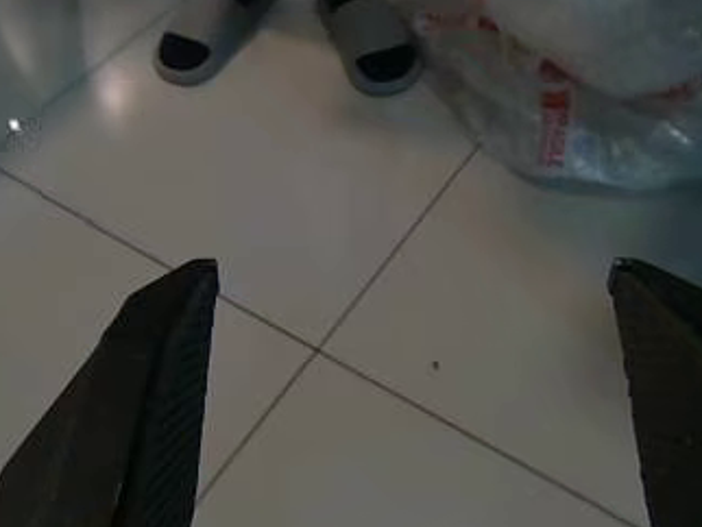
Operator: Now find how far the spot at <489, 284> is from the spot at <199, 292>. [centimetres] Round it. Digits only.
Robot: 86
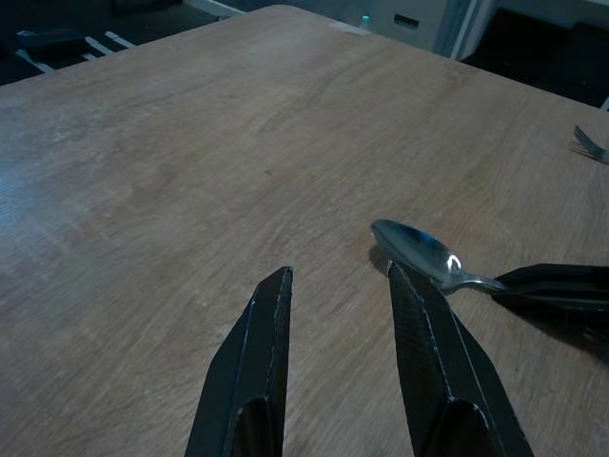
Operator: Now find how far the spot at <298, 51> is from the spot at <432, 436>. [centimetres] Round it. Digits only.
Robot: 47
